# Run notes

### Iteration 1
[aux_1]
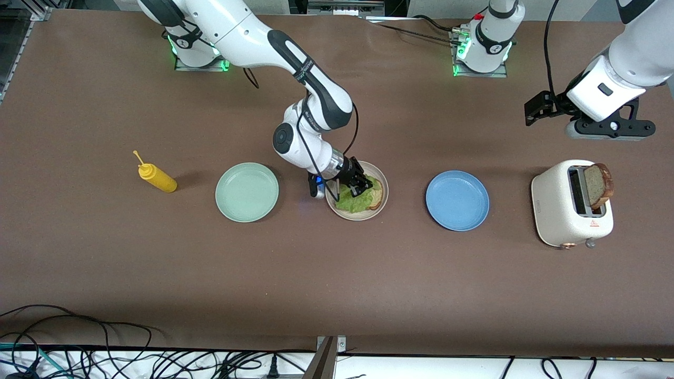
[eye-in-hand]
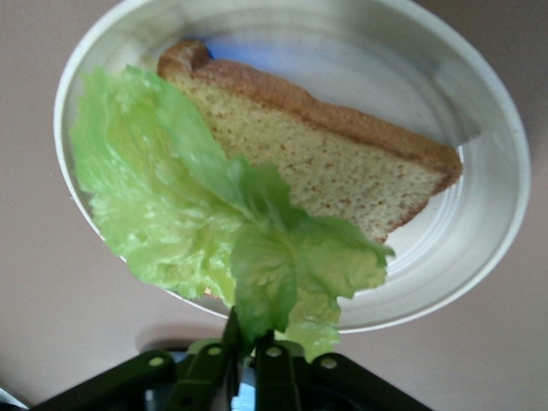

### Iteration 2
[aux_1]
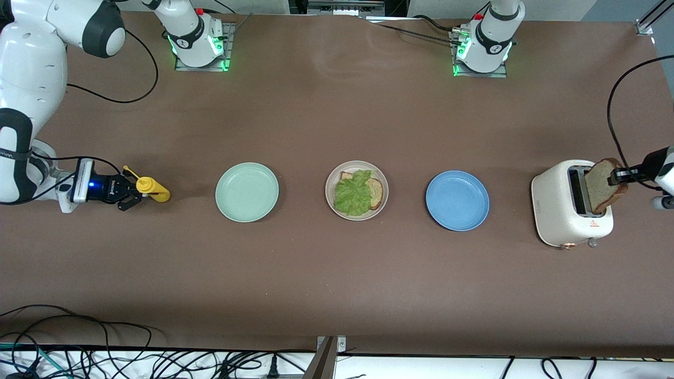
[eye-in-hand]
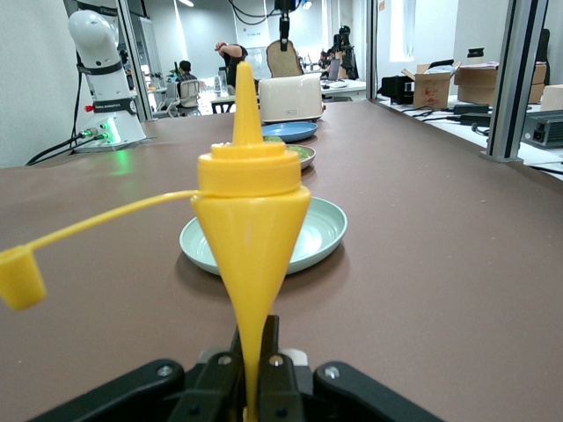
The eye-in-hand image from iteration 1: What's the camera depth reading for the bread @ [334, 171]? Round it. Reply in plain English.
Maybe 0.13 m.
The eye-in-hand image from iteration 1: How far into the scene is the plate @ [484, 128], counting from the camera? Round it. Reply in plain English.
Roughly 0.12 m.
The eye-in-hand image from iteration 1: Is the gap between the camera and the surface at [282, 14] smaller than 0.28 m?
Yep.
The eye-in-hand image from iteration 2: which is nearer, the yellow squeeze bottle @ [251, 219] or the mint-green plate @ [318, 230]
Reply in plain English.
It looks like the yellow squeeze bottle is nearer.
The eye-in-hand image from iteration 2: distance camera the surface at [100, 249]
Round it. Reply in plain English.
It's 0.44 m away.
